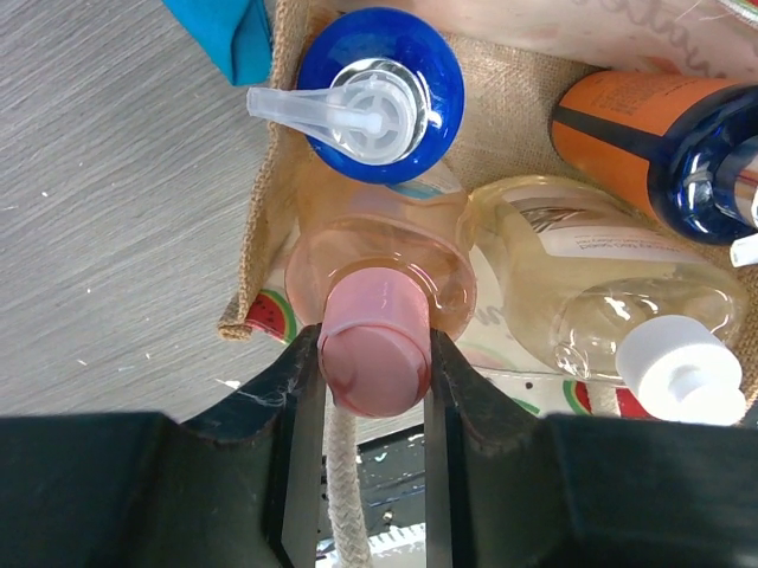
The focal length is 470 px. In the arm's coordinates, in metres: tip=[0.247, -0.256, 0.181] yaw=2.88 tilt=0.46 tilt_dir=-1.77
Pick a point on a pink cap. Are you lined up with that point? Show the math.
Pink cap: at (374, 346)
Spot straight below the gripper: (383, 204)
Gap right in the picture ≈ 0.002 m
Gap up in the picture ≈ 0.018 m (as if seen from straight overhead; perspective puts the point's pixel below the landing spot)
Picture right, in the arm's axes = (cos(yaw), sin(yaw)) = (cos(2.88), sin(2.88)) = (-0.966, 0.259)
Picture up, in the arm's axes = (-sin(yaw), cos(yaw)) = (-0.259, -0.966)
Move = gap right × picture right + gap up × picture up = 0.002 × (-0.966, 0.259) + 0.018 × (-0.259, -0.966) = (-0.007, -0.017) m
New position = tip + move = (0.247, -0.256) + (-0.007, -0.017) = (0.240, -0.273) m
Distance to move = √((-0.007)² + (-0.017)²) = 0.018 m
Lined up (within 0.02 m)? 0.018 < 0.02, so yes
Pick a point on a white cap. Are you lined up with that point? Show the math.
White cap: at (680, 372)
Spot straight below the gripper: (383, 204)
Gap right in the picture ≈ 0.094 m
Gap up in the picture ≈ -0.003 m
Picture right, in the arm's axes = (cos(yaw), sin(yaw)) = (cos(2.88), sin(2.88)) = (-0.966, 0.259)
Picture up, in the arm's axes = (-sin(yaw), cos(yaw)) = (-0.259, -0.966)
Move = gap right × picture right + gap up × picture up = 0.094 × (-0.966, 0.259) + (-0.003) × (-0.259, -0.966) = (-0.090, 0.027) m
New position = tip + move = (0.247, -0.256) + (-0.090, 0.027) = (0.157, -0.229) m
Distance to move = √((-0.090)² + 0.027²) = 0.094 m
Lined up (within 0.02 m)? 0.094 ≥ 0.02, so no
